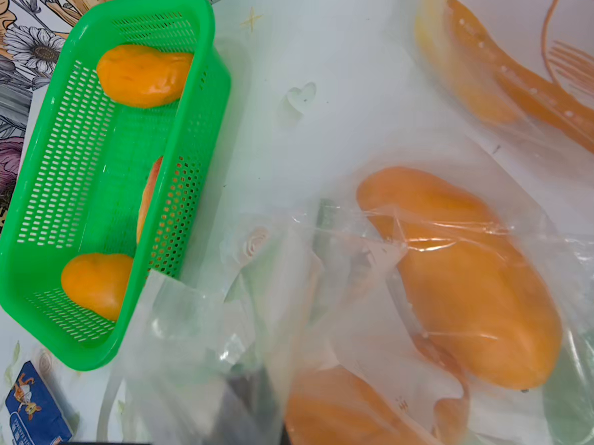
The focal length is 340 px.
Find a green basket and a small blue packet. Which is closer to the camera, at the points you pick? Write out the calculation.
Green basket: pixel (97, 147), depth ≈ 49.5 cm
Small blue packet: pixel (36, 420), depth ≈ 41.8 cm
Comparison: 41.8 < 49.5
Closer to the camera: small blue packet
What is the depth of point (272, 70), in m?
0.391
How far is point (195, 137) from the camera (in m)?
0.362
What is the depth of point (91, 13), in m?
0.439
